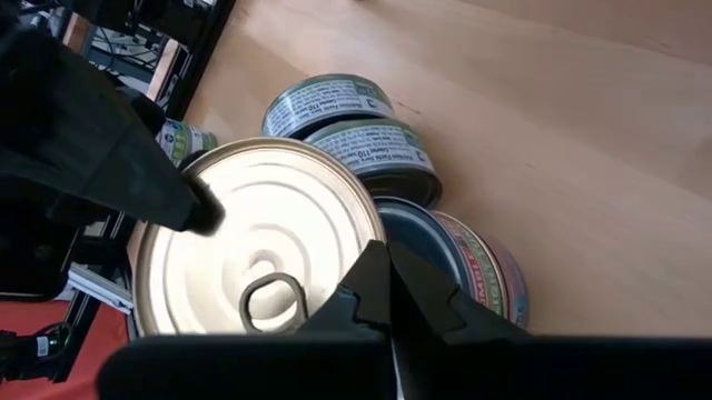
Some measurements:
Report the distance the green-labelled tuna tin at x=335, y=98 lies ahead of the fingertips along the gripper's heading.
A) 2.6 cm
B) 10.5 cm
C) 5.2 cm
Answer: B)
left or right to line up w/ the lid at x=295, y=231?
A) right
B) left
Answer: B)
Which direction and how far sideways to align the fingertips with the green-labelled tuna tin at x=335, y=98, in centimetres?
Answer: Left 2.0 cm.
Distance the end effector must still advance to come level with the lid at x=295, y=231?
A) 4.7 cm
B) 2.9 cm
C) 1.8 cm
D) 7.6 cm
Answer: C)
